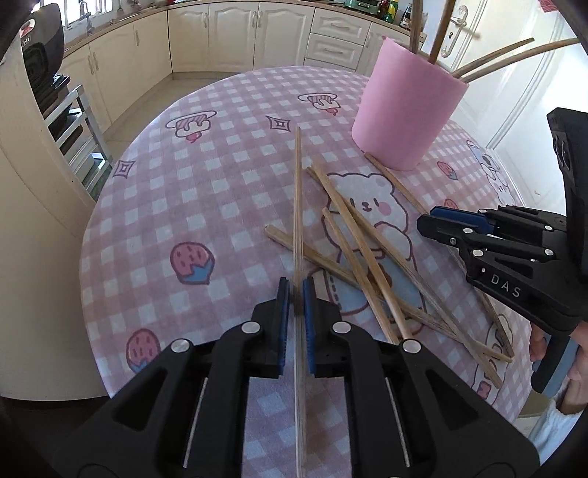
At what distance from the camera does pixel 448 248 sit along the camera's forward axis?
0.530ft

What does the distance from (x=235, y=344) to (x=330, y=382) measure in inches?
2.88

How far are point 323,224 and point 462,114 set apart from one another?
679 millimetres

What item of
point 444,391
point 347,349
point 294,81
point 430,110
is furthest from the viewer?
point 294,81

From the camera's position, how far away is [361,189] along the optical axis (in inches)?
6.98

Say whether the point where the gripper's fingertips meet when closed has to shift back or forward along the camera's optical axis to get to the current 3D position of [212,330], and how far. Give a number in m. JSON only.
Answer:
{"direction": "back", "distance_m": 0.022}

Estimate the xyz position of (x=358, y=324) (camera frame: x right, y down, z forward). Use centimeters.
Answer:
(3.7, 5.8, 12.3)

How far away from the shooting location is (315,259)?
138 millimetres

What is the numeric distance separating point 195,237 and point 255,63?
1893 mm

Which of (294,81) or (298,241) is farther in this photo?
(294,81)

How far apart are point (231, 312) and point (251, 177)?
0.098 m

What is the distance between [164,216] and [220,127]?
104mm

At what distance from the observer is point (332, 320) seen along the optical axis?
8.1 cm

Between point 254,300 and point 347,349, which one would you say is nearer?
point 347,349

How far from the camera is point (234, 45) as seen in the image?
131.9 centimetres

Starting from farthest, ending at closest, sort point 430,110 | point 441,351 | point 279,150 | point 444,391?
point 279,150 > point 430,110 > point 441,351 > point 444,391

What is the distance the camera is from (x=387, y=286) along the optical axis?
0.436 feet

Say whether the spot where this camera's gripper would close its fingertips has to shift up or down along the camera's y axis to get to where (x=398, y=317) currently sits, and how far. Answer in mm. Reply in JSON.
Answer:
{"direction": "down", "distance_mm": 21}

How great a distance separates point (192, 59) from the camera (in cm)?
141.4

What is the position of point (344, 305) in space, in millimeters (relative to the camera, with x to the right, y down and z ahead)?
(29, 47, 128)

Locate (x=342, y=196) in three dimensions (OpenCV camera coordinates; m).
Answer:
(0.034, -0.022, 0.168)

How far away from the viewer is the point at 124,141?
1.085m

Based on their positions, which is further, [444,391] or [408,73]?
[408,73]

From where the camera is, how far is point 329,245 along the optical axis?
0.483 feet

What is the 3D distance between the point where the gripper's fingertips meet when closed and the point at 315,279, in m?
0.012

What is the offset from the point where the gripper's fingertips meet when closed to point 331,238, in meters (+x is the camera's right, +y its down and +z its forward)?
(0.024, -0.027, 0.019)

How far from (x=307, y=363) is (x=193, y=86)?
80.55 inches
